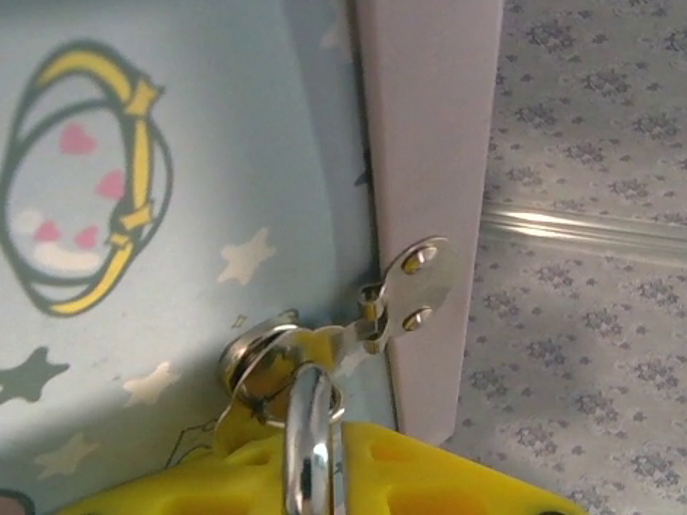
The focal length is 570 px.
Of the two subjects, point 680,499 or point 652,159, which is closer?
point 680,499

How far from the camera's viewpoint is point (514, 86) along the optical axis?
67.3 cm

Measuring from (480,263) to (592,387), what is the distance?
22.1cm

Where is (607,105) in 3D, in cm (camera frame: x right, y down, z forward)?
(30.0, -17.3, 66.3)

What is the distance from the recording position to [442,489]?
0.071 m

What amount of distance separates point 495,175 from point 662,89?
0.239 m

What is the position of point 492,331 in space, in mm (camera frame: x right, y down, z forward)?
(202, 101, 799)

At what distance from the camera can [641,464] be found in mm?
694

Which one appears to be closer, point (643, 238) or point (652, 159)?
point (652, 159)

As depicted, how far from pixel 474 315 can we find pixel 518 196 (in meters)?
0.185

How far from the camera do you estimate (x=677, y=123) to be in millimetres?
659

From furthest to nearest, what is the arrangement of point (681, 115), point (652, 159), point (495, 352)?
point (495, 352) > point (652, 159) > point (681, 115)

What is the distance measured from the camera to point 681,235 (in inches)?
31.62

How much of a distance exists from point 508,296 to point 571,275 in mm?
94

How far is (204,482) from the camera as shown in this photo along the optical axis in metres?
0.071

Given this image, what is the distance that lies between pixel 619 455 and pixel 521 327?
0.189m

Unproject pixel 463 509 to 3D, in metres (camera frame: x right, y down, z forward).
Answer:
(0.014, 0.030, 0.070)

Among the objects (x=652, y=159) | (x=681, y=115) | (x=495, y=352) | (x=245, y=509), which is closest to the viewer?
(x=245, y=509)

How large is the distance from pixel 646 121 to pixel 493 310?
0.998 ft

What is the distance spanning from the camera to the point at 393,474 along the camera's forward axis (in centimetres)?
7.2

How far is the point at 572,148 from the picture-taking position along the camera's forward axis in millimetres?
732

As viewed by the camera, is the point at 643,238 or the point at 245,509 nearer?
the point at 245,509

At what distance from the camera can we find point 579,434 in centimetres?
71.8
